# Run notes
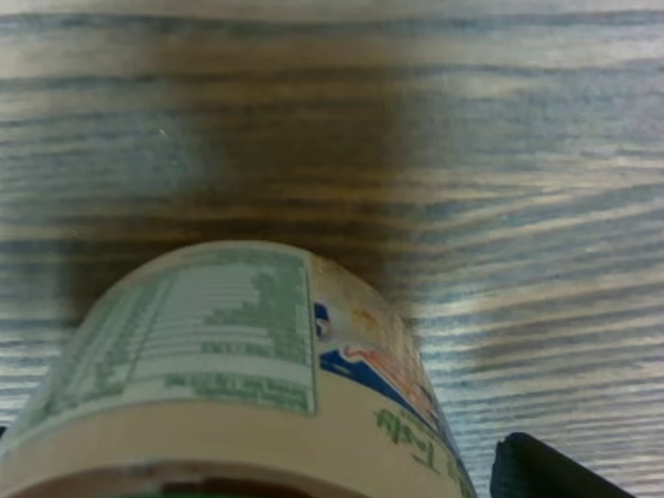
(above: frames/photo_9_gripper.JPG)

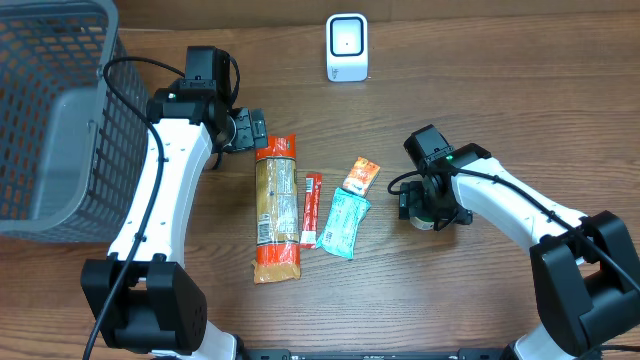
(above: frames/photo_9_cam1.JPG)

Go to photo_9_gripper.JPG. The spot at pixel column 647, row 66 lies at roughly 10 cm from the camera.
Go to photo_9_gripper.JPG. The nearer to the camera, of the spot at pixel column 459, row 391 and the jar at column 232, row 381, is the jar at column 232, row 381.
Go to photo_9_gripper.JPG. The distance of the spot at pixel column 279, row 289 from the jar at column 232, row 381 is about 2 cm.
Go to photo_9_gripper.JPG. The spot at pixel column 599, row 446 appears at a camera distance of 12 cm.
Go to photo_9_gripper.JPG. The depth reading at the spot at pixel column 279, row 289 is 8 cm.
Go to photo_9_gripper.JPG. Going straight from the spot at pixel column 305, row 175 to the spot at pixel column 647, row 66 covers 6 cm.
